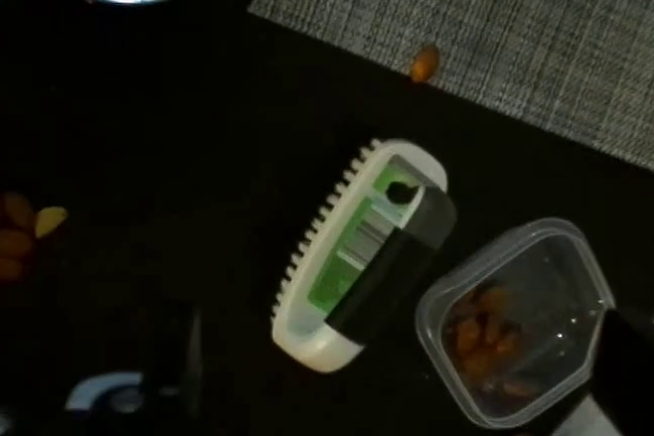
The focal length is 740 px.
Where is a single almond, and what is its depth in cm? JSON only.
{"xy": [426, 63], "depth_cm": 32.6}
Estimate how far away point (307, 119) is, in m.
0.323
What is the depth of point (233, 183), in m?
0.324
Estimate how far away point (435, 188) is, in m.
0.288
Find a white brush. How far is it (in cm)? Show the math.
Pixel: (361, 255)
Endpoints: (294, 359), (430, 154)
Span in pixels = √((430 - 294)² + (359 - 154)²) = 246 px
Actual span ≈ 10.4 cm
Depth = focal length · actual span / span in pixels = 740 · 10.4 / 246 = 31.3 cm
